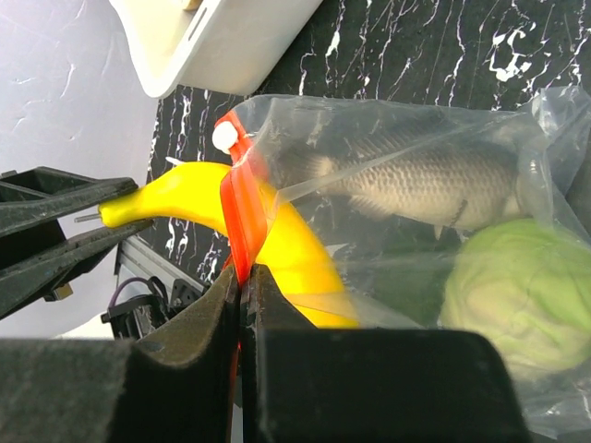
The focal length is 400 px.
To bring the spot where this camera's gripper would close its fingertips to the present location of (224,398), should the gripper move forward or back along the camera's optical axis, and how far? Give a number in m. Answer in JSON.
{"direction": "back", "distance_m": 0.058}

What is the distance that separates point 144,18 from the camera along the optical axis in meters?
0.518

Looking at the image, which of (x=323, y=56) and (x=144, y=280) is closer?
(x=323, y=56)

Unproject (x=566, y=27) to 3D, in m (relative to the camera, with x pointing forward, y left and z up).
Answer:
(0.312, -0.200, 0.144)

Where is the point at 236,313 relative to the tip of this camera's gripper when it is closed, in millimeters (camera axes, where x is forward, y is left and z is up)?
(-27, -2, -9)

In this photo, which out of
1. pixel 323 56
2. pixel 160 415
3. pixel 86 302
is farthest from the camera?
pixel 86 302

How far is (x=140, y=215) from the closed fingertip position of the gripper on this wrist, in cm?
6.7

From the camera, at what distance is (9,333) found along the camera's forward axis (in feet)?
2.231

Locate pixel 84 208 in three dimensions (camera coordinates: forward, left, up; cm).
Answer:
(17.6, 9.7, 0.6)

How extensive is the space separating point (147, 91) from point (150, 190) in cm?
30.8

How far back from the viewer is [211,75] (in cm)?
45.6

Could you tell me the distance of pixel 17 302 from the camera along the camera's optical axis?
0.171 metres

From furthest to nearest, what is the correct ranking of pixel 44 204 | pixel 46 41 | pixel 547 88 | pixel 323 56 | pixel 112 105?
pixel 112 105, pixel 46 41, pixel 323 56, pixel 547 88, pixel 44 204

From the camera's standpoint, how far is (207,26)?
0.376m

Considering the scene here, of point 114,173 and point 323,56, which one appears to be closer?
point 323,56

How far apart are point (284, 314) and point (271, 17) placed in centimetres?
41.5

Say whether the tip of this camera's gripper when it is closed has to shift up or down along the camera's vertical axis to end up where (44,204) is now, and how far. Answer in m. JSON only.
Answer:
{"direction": "up", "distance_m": 0.026}

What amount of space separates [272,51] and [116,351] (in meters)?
0.497

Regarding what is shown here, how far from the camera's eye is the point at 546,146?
1.030 ft

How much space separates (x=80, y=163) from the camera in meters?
0.690

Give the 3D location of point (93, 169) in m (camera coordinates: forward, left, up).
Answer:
(0.710, 0.372, 0.096)

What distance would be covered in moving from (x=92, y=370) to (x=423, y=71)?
0.407 m

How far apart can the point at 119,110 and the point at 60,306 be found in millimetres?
393

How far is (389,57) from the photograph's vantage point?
0.407m

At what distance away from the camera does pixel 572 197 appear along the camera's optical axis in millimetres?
306

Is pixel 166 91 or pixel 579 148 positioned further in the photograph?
pixel 166 91

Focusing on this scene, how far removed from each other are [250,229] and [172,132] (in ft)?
1.967
